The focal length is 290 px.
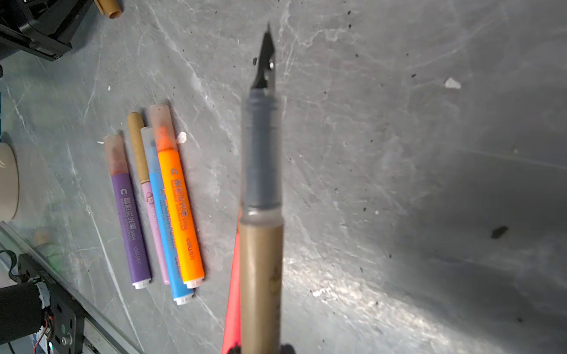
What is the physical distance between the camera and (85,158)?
0.308m

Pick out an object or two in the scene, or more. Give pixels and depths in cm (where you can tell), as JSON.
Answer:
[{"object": "table", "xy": [453, 170], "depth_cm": 13.3}, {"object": "uncapped pen", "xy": [261, 259]}]

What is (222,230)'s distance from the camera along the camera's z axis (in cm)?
20.1

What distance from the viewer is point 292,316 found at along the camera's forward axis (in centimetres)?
17.2

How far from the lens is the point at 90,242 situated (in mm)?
305

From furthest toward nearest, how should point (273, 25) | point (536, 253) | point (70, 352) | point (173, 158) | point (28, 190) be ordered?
point (28, 190), point (70, 352), point (173, 158), point (273, 25), point (536, 253)

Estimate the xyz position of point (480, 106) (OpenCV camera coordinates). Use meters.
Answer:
(0.079, -0.026, 0.128)

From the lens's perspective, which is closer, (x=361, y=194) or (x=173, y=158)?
(x=361, y=194)

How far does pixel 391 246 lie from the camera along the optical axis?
0.145 m

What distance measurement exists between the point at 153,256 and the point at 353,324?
0.176 metres

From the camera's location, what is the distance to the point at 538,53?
0.393ft

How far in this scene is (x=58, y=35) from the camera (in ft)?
0.837

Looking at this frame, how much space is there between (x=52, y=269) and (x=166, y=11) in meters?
0.353

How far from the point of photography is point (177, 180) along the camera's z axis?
0.697 feet

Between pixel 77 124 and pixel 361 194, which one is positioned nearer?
pixel 361 194

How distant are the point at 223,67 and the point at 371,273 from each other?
0.500ft

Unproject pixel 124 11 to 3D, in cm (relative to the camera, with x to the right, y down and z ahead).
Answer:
(-14.6, -14.1, 26.2)

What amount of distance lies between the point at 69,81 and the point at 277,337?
15.06 inches
